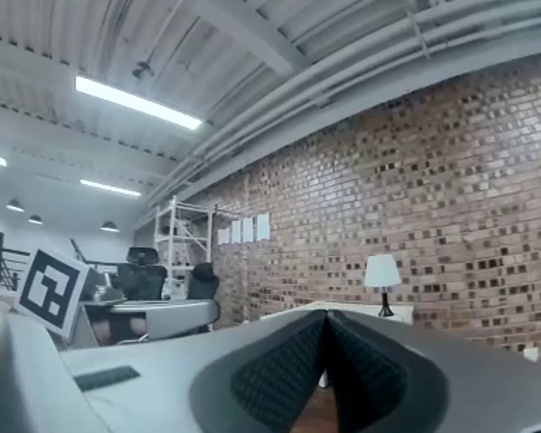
> What's the camera depth reading for the spot at pixel (281, 207)?
A) 1.50 m
B) 1.06 m
C) 0.75 m
D) 2.13 m
D
> How much is the distance from the spot at pixel (269, 139) to the spot at pixel (208, 222)?
A) 1.52 m
B) 2.45 m
C) 0.94 m
D) 0.59 m
A
> What's the distance between the spot at pixel (214, 312) and the spot at pixel (437, 242)?
A) 0.90 m
B) 1.33 m
B
> At what distance from the camera does the spot at pixel (137, 148) appear?
A) 6.28 m
B) 3.44 m
B
> Camera-to-spot at pixel (269, 139) range?
A) 4.81 m
B) 0.62 m
C) 1.22 m
D) 2.43 m
D
> Which one is closer to the lens, the spot at pixel (208, 222) or the spot at pixel (214, 312), in this image?
A) the spot at pixel (214, 312)
B) the spot at pixel (208, 222)
A
